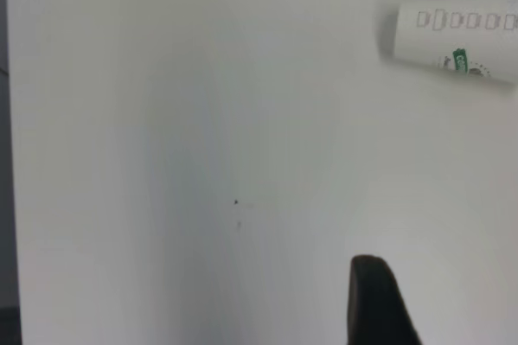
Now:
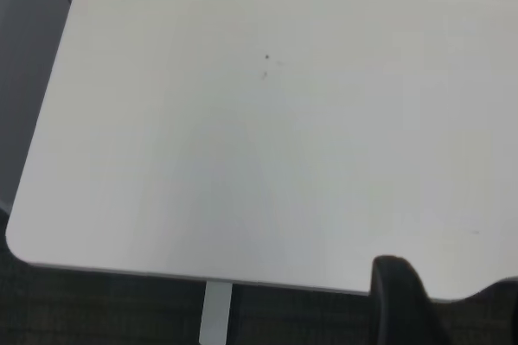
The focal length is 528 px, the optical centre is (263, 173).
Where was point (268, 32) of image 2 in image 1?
[232, 175]
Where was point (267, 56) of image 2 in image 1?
[237, 201]
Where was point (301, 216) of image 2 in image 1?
out of view
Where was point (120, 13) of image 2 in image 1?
[73, 193]
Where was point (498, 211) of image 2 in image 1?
[513, 327]
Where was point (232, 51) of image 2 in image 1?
[200, 207]
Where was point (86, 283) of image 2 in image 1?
hidden
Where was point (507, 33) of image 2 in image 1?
[482, 111]
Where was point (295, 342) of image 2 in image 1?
hidden
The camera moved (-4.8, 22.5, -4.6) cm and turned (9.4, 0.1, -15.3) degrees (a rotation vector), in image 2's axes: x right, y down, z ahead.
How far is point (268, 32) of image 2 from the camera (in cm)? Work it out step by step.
In image 1: (232, 175)
Lens distortion: small
With the camera's turn undone = (232, 175) rotated by (-9.4, -0.1, 15.3) degrees = (220, 253)
Parallax in y = 253 - 32 = 221 px
Pixels from centre = 253 - 173 = 80 px
Depth = (focal length * move down - pixels from centre * move ahead) / parallax = (528 * 22.5 - 80 * (-4.6)) / 221 = (11880 - (-368)) / 221 = 12248 / 221 = 55.4 cm
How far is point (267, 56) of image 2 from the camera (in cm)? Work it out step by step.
In image 1: (237, 201)
Lens distortion: small
With the camera's turn undone = (237, 201) rotated by (-9.4, -0.1, 15.3) degrees = (217, 280)
Parallax in y = 280 - 56 = 224 px
Pixels from centre = 280 - 173 = 107 px
Depth = (focal length * move down - pixels from centre * move ahead) / parallax = (528 * 22.5 - 107 * (-4.6)) / 224 = (11880 - (-492.2)) / 224 = 12372.2 / 224 = 55.2 cm
